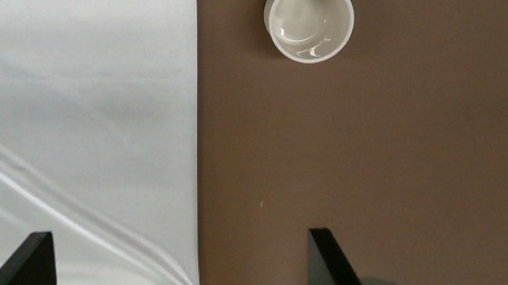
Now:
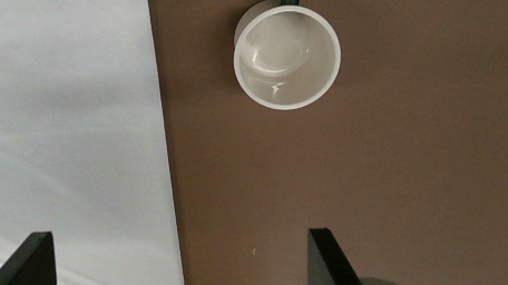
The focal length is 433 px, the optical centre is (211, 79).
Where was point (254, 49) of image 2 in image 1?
[282, 18]
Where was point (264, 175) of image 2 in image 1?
[278, 132]
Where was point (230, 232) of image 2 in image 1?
[243, 183]
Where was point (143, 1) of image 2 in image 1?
out of view
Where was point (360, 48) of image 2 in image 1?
[366, 27]
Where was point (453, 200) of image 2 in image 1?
[437, 168]
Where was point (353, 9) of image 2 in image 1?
out of view
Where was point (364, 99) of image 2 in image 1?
[367, 71]
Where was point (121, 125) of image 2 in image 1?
[161, 77]
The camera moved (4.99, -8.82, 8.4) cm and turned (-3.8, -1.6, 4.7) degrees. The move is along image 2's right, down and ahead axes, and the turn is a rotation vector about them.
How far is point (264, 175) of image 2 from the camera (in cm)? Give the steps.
Match in image 1: (278, 132)
Lens distortion: small
Without the rotation = (278, 132) rotated by (3.8, 1.6, -4.7) degrees = (293, 97)
Disparity in y = 97 − 175 = -78 px
Pixels from centre = 97 − 79 = 18 px
Depth = (focal length × move down − pixels from centre × move ahead) / disparity = (433 × (-8.82) − 18 × 8.4) / (-78) = (-3819.06 − 151.2) / (-78) = -3970.26 / (-78) = 50.9 cm
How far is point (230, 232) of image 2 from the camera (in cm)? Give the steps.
Match in image 1: (243, 183)
Lens distortion: small
Without the rotation = (243, 183) rotated by (3.8, 1.6, -4.7) degrees = (262, 150)
Disparity in y = 150 − 232 = -82 px
Pixels from centre = 150 − 79 = 71 px
Depth = (focal length × move down − pixels from centre × move ahead) / disparity = (433 × (-8.82) − 71 × 8.4) / (-82) = (-3819.06 − 596.4) / (-82) = -4415.46 / (-82) = 53.8 cm
